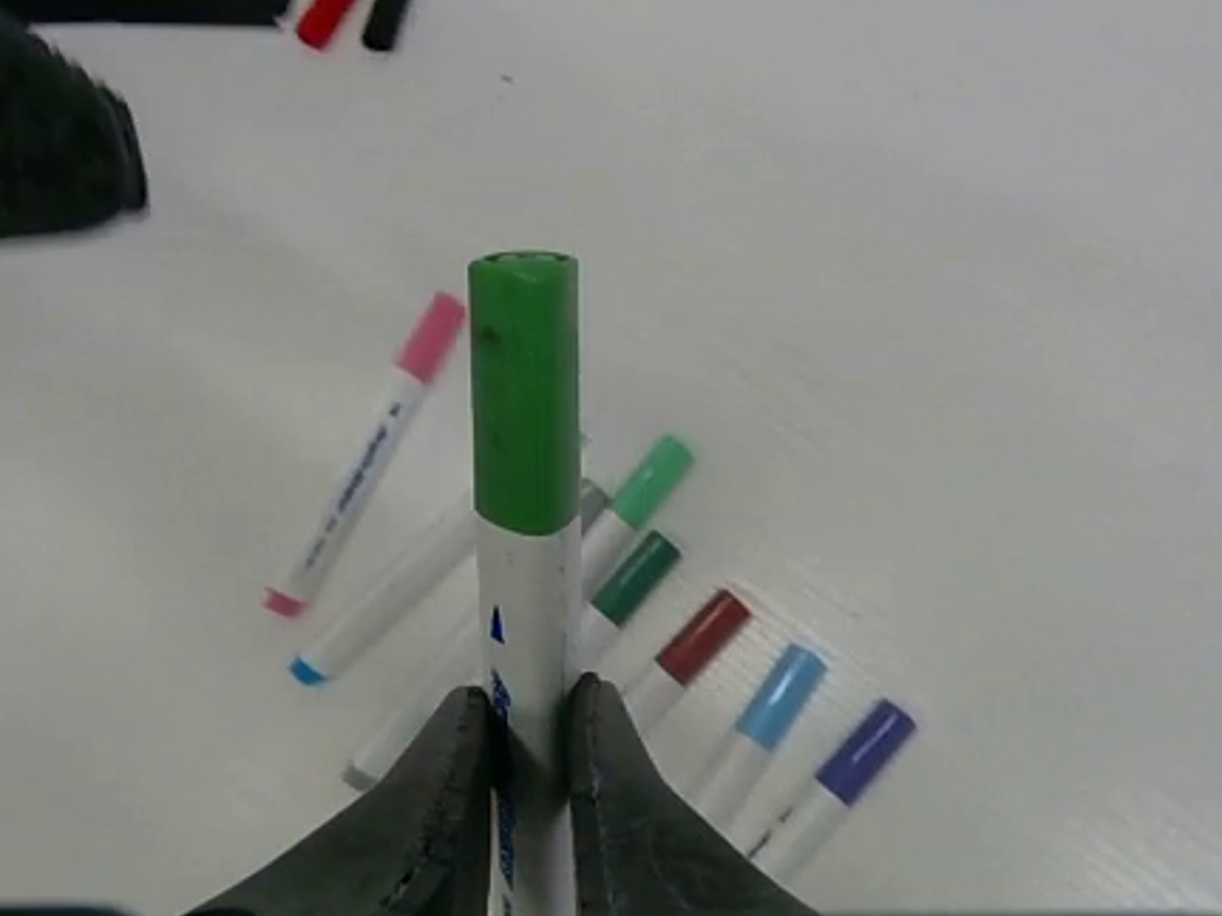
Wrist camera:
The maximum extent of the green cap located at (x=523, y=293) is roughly thirty-one millimetres.
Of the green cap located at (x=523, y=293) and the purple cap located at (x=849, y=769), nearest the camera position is the green cap.
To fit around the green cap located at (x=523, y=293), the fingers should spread eleven millimetres.
